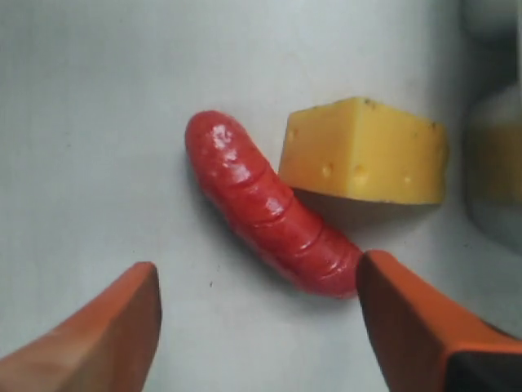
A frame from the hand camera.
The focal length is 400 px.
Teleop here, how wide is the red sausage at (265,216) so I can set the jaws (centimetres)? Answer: about 2.7 centimetres
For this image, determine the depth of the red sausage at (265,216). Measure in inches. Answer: about 5.9 inches
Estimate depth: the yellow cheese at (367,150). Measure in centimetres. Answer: about 13.9 centimetres
